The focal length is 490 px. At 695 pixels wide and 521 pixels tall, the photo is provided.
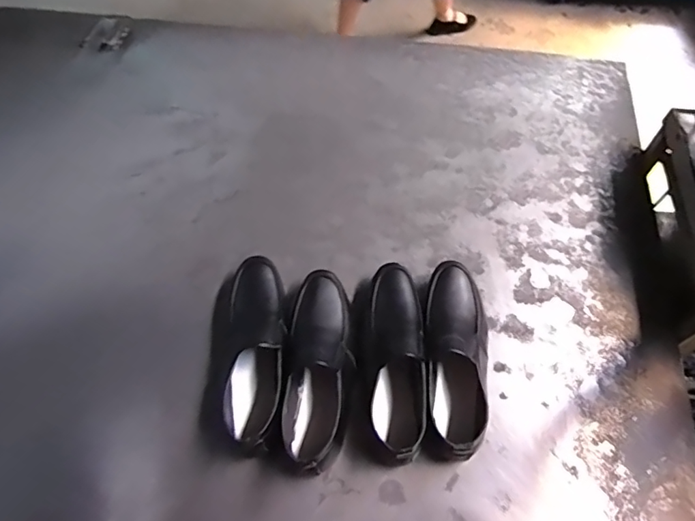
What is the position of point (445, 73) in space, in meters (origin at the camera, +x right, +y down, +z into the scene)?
(0.214, -0.406, 1.059)

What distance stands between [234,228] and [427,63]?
0.574 m

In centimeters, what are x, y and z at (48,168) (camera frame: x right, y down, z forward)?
(-56.8, -17.6, 97.8)

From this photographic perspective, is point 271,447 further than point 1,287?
No

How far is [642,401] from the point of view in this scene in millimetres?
706

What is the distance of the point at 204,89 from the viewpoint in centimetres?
104.8

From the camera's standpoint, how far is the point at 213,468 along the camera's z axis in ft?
2.242

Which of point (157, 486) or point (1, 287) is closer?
point (157, 486)

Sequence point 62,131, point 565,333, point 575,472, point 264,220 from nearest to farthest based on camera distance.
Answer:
point 575,472, point 565,333, point 264,220, point 62,131

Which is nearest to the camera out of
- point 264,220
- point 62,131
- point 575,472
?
point 575,472

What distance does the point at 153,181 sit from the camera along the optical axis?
0.936 meters

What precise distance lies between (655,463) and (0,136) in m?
1.278

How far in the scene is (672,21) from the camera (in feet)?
7.213

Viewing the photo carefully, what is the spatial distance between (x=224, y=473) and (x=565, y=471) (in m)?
0.469

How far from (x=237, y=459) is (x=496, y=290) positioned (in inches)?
18.42

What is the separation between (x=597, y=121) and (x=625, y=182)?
0.146 m

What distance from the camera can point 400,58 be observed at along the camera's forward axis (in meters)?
1.108

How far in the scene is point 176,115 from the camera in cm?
100.6

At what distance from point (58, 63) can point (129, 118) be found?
10.31 inches

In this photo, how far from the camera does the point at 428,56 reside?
1103 mm

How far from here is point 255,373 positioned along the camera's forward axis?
743 millimetres

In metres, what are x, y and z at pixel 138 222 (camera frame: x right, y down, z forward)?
(-0.373, -0.068, 0.909)

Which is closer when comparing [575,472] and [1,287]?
[575,472]
